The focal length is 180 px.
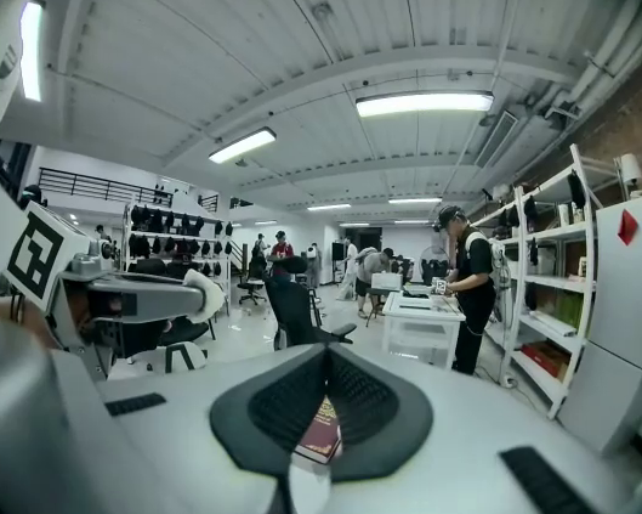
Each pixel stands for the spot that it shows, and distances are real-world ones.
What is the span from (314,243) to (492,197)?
13.746 ft

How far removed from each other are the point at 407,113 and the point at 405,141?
0.623 meters

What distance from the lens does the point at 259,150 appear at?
277.0cm

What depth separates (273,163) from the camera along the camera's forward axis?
10.740 ft

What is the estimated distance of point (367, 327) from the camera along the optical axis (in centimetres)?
290.2

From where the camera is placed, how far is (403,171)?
3.273m

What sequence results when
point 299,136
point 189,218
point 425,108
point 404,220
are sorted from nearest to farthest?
1. point 425,108
2. point 299,136
3. point 189,218
4. point 404,220

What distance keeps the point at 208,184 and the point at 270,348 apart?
3831 mm

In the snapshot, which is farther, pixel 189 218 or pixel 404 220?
pixel 404 220

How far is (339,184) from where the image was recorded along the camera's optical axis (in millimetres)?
4213

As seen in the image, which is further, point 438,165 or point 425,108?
point 438,165

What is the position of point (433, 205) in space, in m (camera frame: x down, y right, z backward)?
(-1.328, 2.928, -4.201)

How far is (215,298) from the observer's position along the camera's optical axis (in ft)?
0.538

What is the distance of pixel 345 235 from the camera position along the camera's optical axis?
5223 millimetres

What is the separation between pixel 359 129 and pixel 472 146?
177.5cm

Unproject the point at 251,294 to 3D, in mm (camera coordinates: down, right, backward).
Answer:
(892, -1640, -4158)

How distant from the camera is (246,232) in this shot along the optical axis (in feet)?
17.603

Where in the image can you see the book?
(322, 429)
